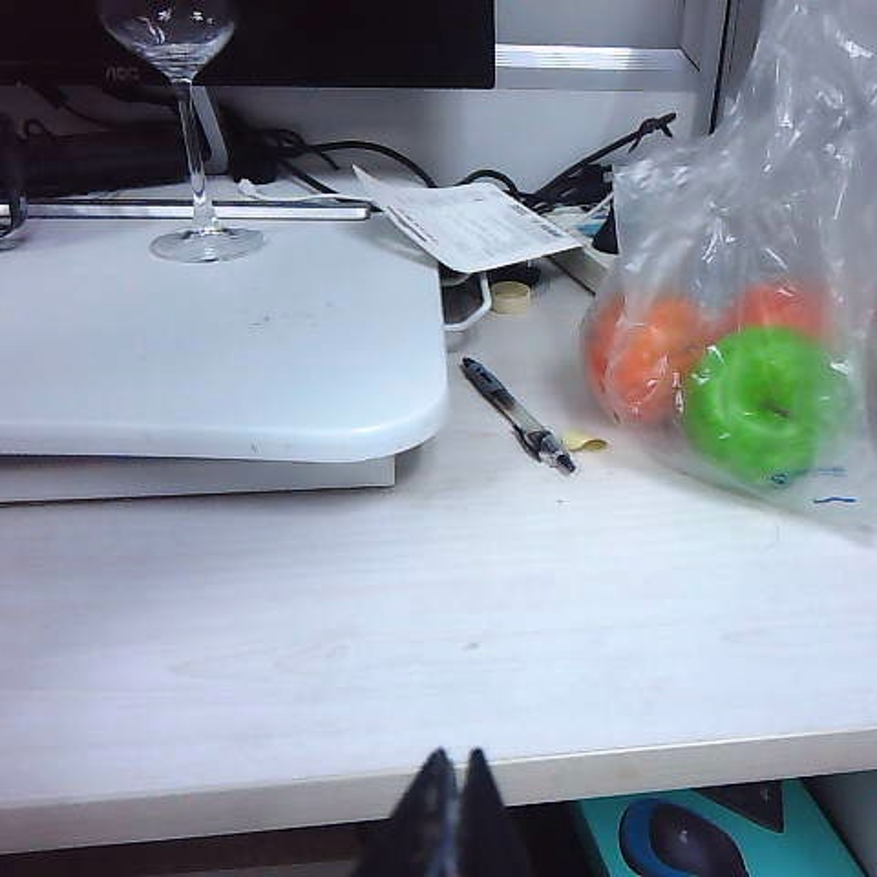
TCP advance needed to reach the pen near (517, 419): 358 mm
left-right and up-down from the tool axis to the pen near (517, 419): 10 mm to the left and 165 mm down
